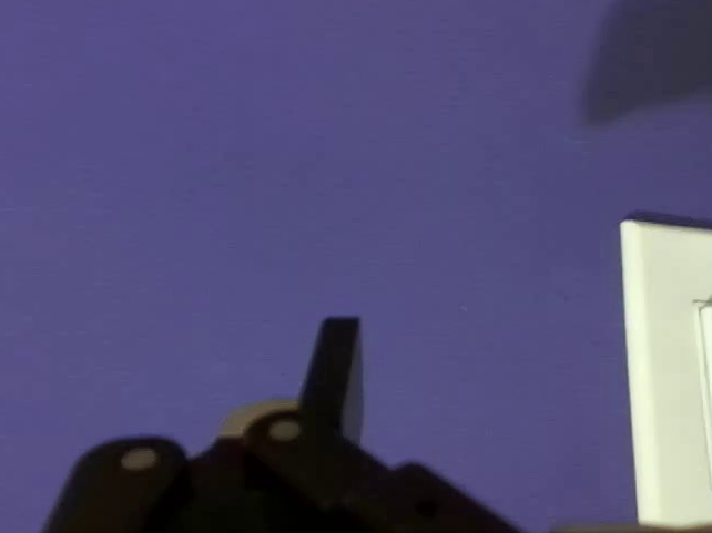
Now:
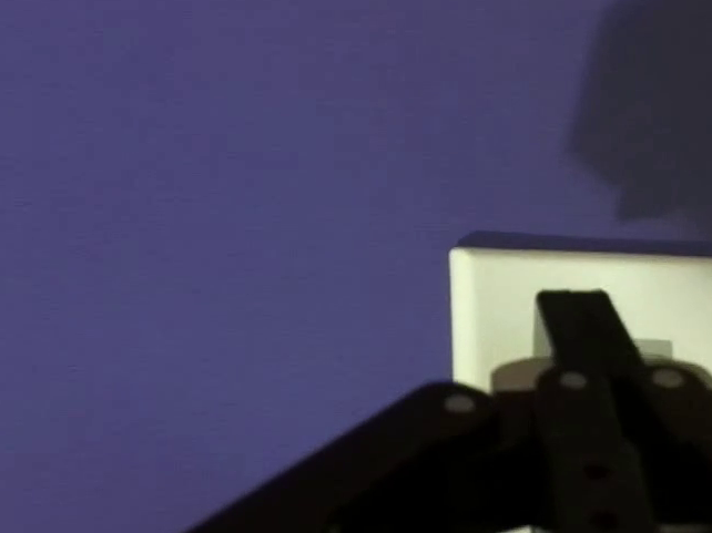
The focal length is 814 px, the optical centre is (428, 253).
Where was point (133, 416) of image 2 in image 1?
[406, 320]
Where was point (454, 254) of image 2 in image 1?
[624, 225]
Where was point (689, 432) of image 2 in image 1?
on the gripper
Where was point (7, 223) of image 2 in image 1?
[317, 180]
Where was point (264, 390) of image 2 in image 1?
[494, 310]
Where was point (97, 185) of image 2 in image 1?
[376, 159]
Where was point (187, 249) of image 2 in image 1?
[439, 208]
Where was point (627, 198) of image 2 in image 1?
out of view
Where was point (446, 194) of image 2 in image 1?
[620, 182]
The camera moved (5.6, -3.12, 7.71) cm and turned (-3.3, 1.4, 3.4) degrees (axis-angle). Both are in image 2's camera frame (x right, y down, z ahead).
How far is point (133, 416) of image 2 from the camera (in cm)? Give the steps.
Same point in image 1: (406, 320)
Lens distortion: small
Without the rotation = (406, 320) rotated by (3.3, -1.4, -3.4) degrees = (389, 275)
Shift in x = 389 − 133 = 256 px
Pixels from centre = 389 − 428 = -39 px
Depth = (focal length × move right − pixels from centre × move ahead) ÷ shift = (814 × 5.6 − (-39) × 7.71) ÷ 256 = (4558.4 − (-300.69)) ÷ 256 = 4859.09 ÷ 256 = 19.0 cm
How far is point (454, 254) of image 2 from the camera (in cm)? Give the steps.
Same point in image 1: (624, 225)
Lens distortion: small
Without the rotation = (624, 225) rotated by (3.3, -1.4, -3.4) degrees = (600, 167)
Shift in x = 600 − 454 = 146 px
Pixels from centre = 600 − 428 = 172 px
Depth = (focal length × move right − pixels from centre × move ahead) ÷ shift = (814 × 5.6 − 172 × 7.71) ÷ 146 = (4558.4 − 1326.12) ÷ 146 = 3232.28 ÷ 146 = 22.1 cm
